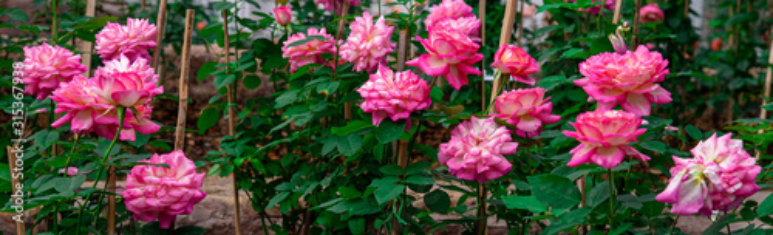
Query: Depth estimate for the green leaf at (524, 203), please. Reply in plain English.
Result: Approximately 0.949 m.
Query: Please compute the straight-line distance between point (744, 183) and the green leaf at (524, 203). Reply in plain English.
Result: Close to 0.253 m.
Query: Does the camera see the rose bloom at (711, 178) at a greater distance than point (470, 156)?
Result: no
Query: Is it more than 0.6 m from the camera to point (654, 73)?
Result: yes
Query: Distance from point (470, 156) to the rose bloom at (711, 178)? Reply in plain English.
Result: That's roughly 0.299 m.
